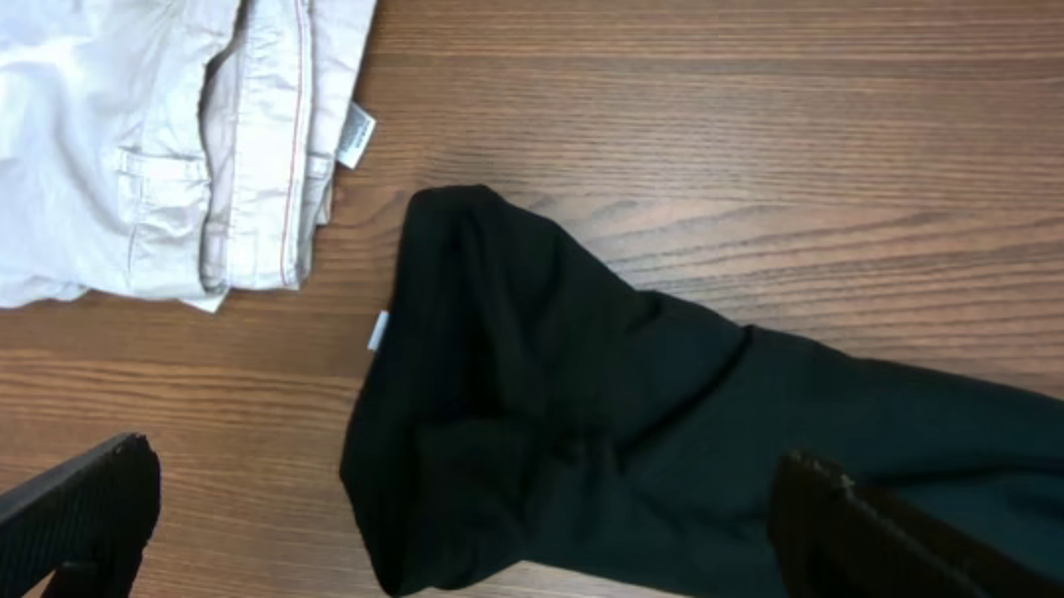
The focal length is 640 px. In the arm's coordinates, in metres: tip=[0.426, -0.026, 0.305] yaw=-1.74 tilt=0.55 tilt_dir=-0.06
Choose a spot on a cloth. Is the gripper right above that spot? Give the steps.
Cloth: at (581, 417)
Where the gripper would land: (496, 346)
Gap right in the picture ≈ 0.050 m
Gap up in the picture ≈ -0.041 m
Picture right, in the arm's axes = (cos(yaw), sin(yaw)) = (cos(-1.74), sin(-1.74)) = (-0.168, -0.986)
Picture up, in the arm's axes = (-sin(yaw), cos(yaw)) = (0.986, -0.168)
Move = gap right × picture right + gap up × picture up = 0.050 × (-0.168, -0.986) + (-0.041) × (0.986, -0.168) = (-0.049, -0.042) m
Target = tip + move = (0.426, -0.026) + (-0.049, -0.042) = (0.377, -0.068) m
Distance to move = √((-0.049)² + (-0.042)²) = 0.065 m
Lined up (within 0.02 m)? 0.065 ≥ 0.02, so no
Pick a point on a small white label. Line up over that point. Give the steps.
Small white label: at (358, 127)
Where the gripper would land: (496, 346)
Gap right in the picture ≈ -0.089 m
Gap up in the picture ≈ 0.136 m
Picture right, in the arm's axes = (cos(yaw), sin(yaw)) = (cos(-1.74), sin(-1.74)) = (-0.168, -0.986)
Picture up, in the arm's axes = (-sin(yaw), cos(yaw)) = (0.986, -0.168)
Move = gap right × picture right + gap up × picture up = -0.089 × (-0.168, -0.986) + 0.136 × (0.986, -0.168) = (0.149, 0.065) m
Target = tip + move = (0.426, -0.026) + (0.149, 0.065) = (0.575, 0.039) m
Distance to move = √(0.149² + 0.065²) = 0.163 m
Lined up to begin with (within 0.02 m)? 0.163 ≥ 0.02, so no
